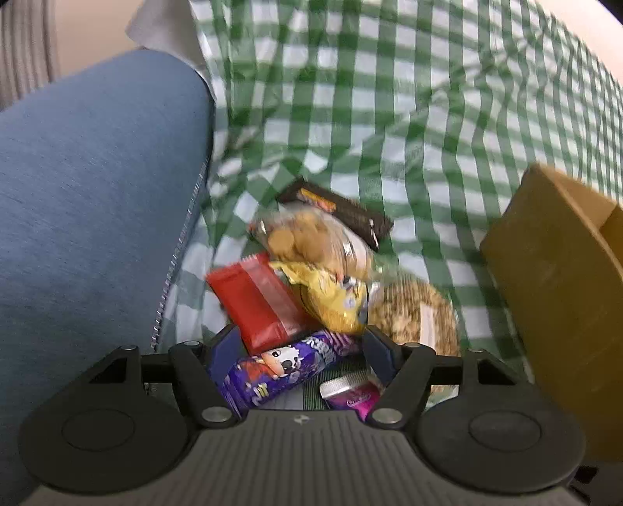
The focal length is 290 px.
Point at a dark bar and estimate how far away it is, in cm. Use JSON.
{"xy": [343, 212], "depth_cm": 28.9}
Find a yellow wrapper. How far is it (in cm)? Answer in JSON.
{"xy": [331, 296], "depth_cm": 16.9}
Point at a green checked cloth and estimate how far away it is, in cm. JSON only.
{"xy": [389, 97], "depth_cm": 36.0}
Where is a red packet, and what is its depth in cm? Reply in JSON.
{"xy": [259, 302], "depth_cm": 20.9}
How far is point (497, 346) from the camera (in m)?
0.218
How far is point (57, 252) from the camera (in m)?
0.076
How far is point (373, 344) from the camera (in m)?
0.116
